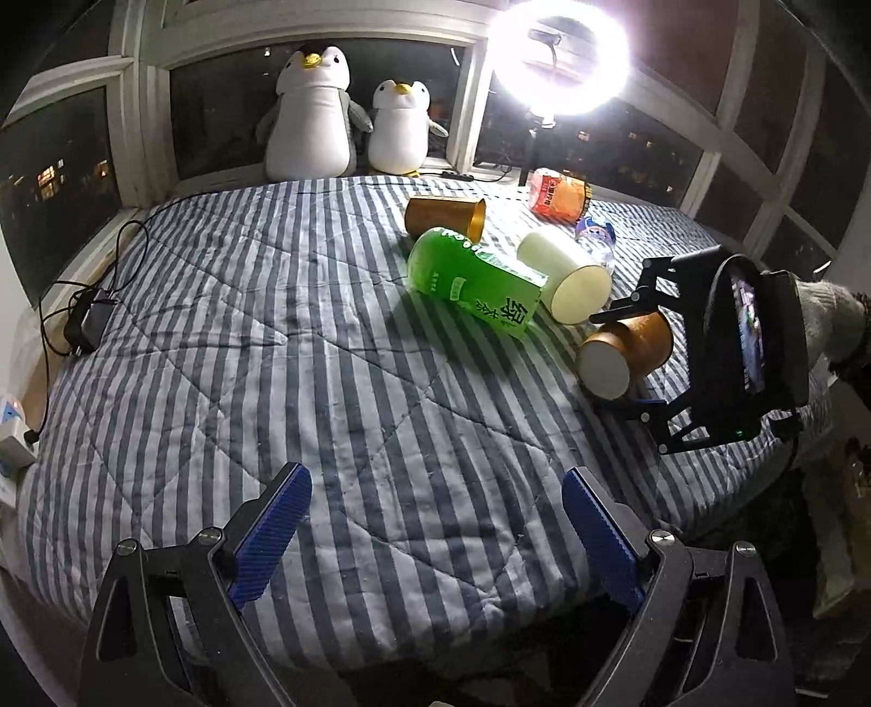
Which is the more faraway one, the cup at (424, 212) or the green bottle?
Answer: cup
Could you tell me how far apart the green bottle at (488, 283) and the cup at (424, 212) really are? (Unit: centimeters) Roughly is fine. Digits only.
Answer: 16
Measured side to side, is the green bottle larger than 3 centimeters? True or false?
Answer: true
